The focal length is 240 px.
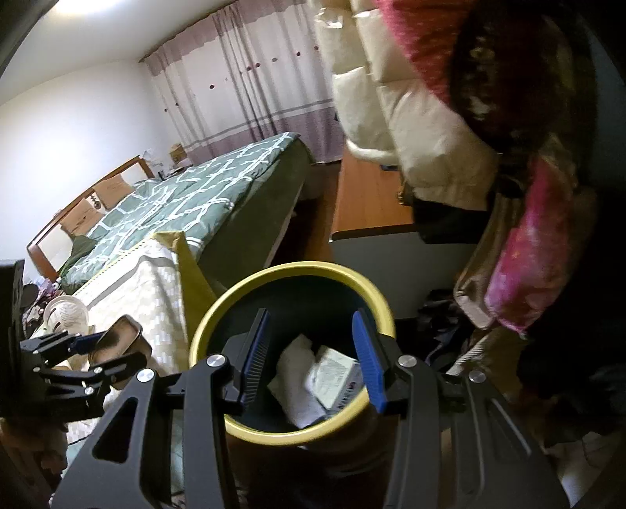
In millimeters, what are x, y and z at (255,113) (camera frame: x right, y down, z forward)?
(-676, -1753, 2531)

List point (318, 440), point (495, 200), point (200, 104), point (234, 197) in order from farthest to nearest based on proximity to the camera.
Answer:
point (200, 104), point (234, 197), point (495, 200), point (318, 440)

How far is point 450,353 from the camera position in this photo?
50.4cm

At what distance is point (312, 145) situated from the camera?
8.723ft

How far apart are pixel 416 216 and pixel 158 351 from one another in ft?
1.333

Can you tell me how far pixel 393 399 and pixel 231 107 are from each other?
128.77 inches

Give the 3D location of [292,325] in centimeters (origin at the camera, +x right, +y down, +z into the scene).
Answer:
(-2.8, 10.9, 36.5)

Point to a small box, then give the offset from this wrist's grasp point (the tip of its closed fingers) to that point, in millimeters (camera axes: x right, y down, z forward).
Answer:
[337, 376], offset (34, 121, 157)

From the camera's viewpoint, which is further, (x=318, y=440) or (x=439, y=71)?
(x=318, y=440)

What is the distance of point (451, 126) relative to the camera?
0.497 feet

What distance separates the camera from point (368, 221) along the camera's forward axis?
59.5cm

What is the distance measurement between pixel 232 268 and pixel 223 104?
2.648m

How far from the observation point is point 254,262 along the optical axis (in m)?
1.058

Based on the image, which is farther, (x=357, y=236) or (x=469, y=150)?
(x=357, y=236)

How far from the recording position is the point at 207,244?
2.642 ft

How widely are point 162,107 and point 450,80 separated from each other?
3878mm

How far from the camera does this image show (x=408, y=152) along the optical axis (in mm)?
197

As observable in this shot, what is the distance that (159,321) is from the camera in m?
0.244
